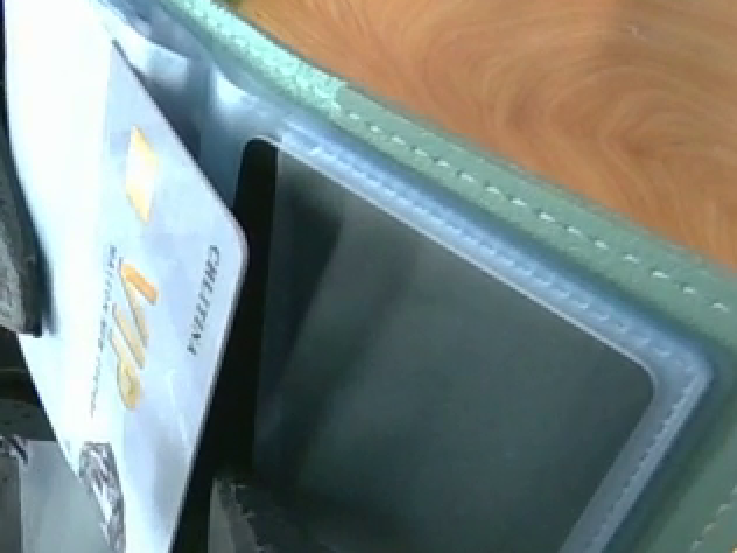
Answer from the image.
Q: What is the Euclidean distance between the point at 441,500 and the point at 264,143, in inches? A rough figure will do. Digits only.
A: 2
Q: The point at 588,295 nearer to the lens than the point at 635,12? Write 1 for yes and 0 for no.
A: 1
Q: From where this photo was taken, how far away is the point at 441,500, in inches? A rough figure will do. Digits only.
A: 5
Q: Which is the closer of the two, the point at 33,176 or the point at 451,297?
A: point at 451,297
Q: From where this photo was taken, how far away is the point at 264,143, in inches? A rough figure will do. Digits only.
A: 5
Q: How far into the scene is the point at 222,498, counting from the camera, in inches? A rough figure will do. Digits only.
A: 5
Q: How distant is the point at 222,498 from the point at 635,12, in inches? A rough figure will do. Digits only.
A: 9
